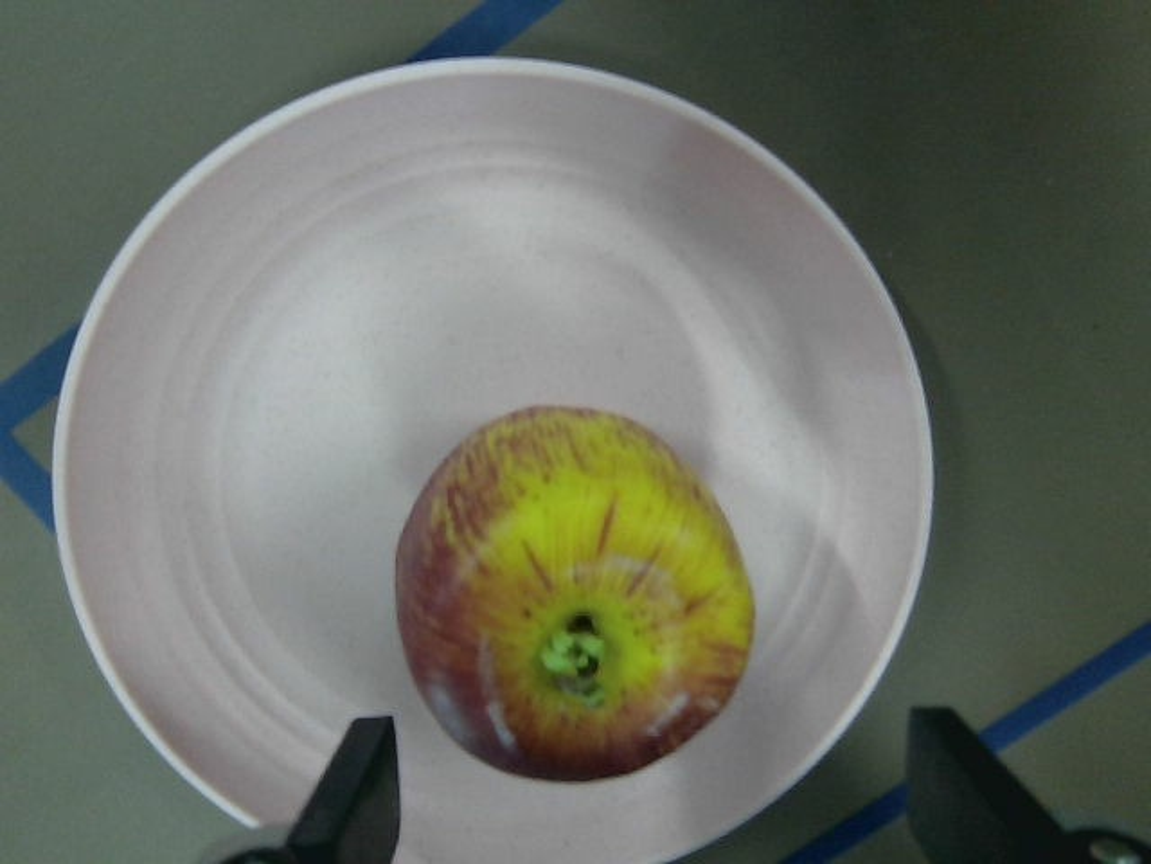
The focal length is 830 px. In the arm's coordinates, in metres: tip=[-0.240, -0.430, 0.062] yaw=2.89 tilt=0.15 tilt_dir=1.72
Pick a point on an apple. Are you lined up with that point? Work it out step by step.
Apple: at (578, 611)
Spot straight below the gripper: (644, 733)
Offset right in the picture ≈ -0.012 m
Offset up in the picture ≈ 0.027 m
Picture right, in the arm's axes = (cos(yaw), sin(yaw)) = (cos(2.89), sin(2.89)) = (-0.969, 0.249)
Picture up, in the arm's axes = (-sin(yaw), cos(yaw)) = (-0.249, -0.969)
Move = offset right · picture right + offset up · picture up = -0.012 · (-0.969, 0.249) + 0.027 · (-0.249, -0.969) = (0.005, -0.029) m
New position = tip + move = (-0.240, -0.430) + (0.005, -0.029) = (-0.235, -0.459) m
Length of the move = √(0.005² + (-0.029)²) = 0.029 m
Lined up (within 0.02 m)? 0.029 ≥ 0.02, so no
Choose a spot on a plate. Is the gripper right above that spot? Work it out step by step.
Plate: at (437, 247)
Spot straight below the gripper: (644, 733)
Offset right in the picture ≈ -0.041 m
Offset up in the picture ≈ 0.091 m
Picture right, in the arm's axes = (cos(yaw), sin(yaw)) = (cos(2.89), sin(2.89)) = (-0.969, 0.249)
Picture up, in the arm's axes = (-sin(yaw), cos(yaw)) = (-0.249, -0.969)
Move = offset right · picture right + offset up · picture up = -0.041 · (-0.969, 0.249) + 0.091 · (-0.249, -0.969) = (0.017, -0.098) m
New position = tip + move = (-0.240, -0.430) + (0.017, -0.098) = (-0.223, -0.528) m
Length of the move = √(0.017² + (-0.098)²) = 0.099 m
Lined up (within 0.02 m)? 0.099 ≥ 0.02, so no
